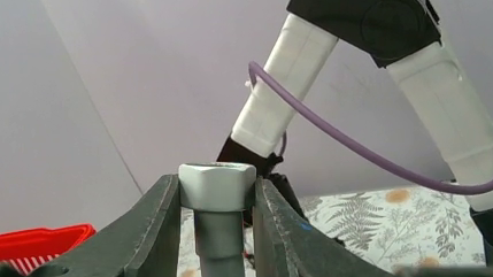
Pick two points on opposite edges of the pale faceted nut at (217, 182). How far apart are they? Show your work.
True span ≈ 1.5 cm
Edges: (217, 163), (217, 212)
Span in pixels = 212 - 163 = 49 px
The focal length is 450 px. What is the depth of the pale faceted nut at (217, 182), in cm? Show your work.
Depth = focal length × true span / span in pixels = 450 × 1.5 / 49 = 13.8 cm
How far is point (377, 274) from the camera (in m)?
0.072
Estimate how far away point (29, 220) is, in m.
0.849
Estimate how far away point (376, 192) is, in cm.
81.1
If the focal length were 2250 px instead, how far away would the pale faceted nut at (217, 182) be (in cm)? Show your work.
Depth = focal length × true span / span in pixels = 2250 × 1.5 / 49 = 68.9 cm
